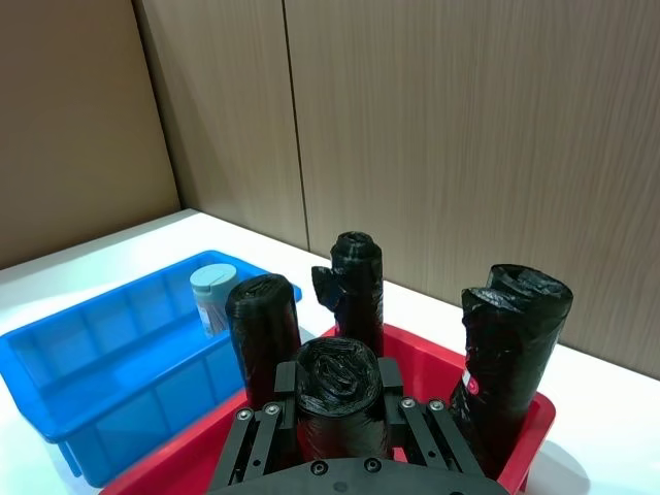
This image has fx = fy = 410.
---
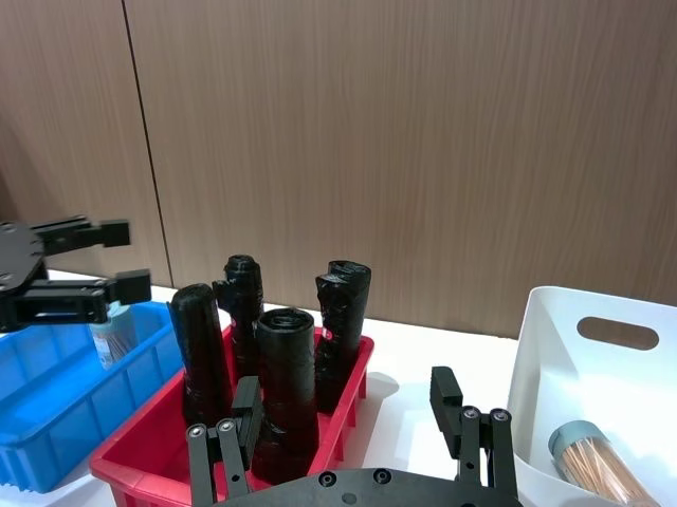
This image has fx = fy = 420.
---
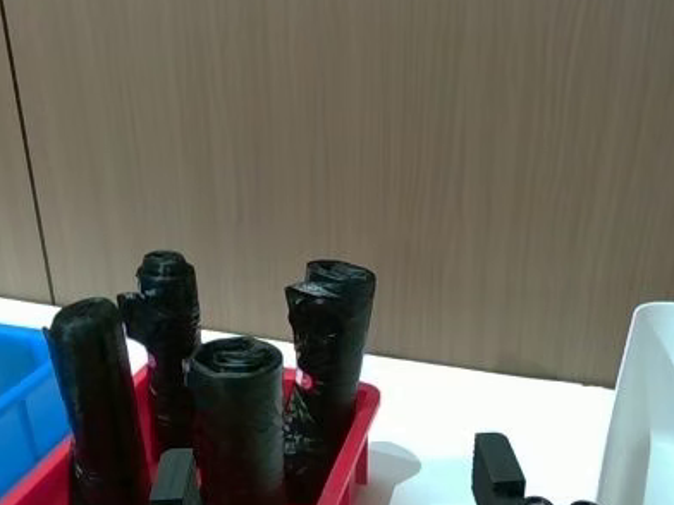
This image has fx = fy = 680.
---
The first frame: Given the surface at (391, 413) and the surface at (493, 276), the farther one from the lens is the surface at (493, 276).
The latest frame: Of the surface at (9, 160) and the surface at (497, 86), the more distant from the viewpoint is the surface at (9, 160).
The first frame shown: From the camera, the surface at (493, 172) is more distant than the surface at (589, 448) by 9.7 centimeters.
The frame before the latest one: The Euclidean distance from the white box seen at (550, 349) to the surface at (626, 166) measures 23.5 centimeters.
